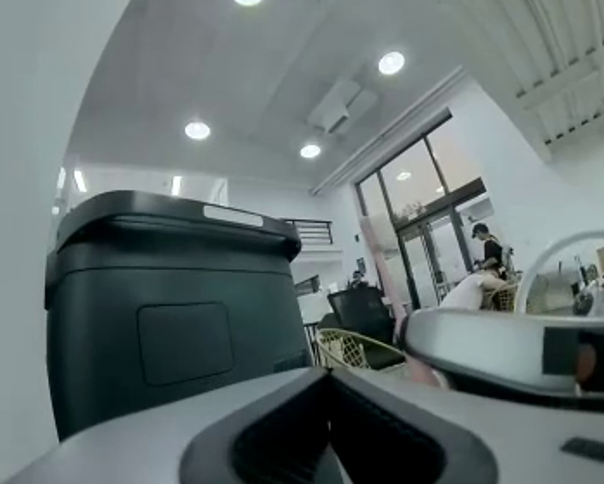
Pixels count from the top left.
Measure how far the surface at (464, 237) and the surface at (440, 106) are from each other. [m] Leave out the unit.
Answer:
2.75
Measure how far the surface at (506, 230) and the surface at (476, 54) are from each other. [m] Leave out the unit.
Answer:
3.16
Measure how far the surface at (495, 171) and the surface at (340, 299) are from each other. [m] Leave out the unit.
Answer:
3.82
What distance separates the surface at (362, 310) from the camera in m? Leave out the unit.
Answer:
2.07
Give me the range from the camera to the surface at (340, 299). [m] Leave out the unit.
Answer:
2.09
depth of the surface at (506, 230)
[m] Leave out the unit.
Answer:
3.62
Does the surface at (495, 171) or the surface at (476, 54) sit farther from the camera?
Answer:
surface at (495, 171)
